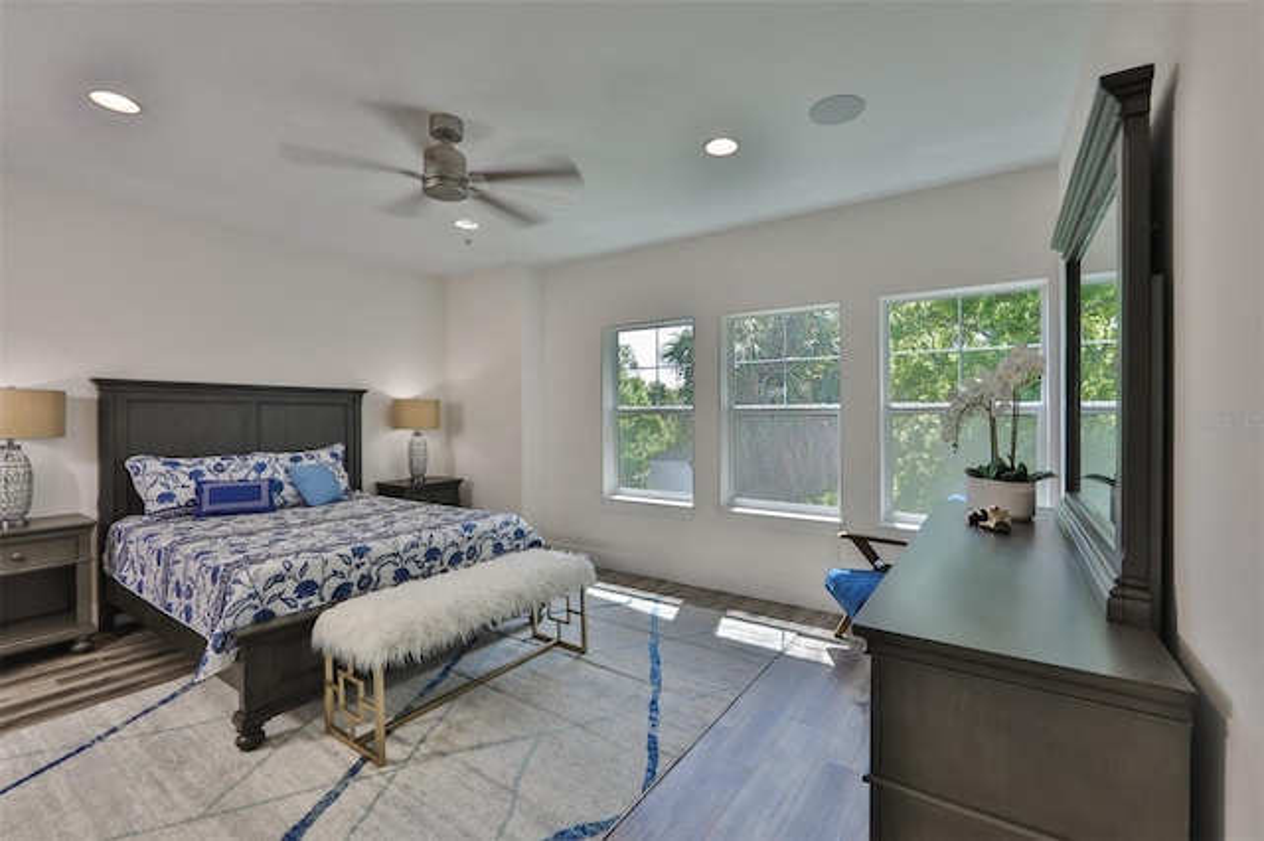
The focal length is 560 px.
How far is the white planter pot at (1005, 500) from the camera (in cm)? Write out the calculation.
Edge pixels: (964, 495), (1035, 502)
True size ≈ 25.4 cm
Apparent size = √((1035 - 964)² + (502 - 495)²) = 71 px
Distance from the camera = focal length × true size / apparent size = 560 × 25.4 / 71 = 200.3 cm
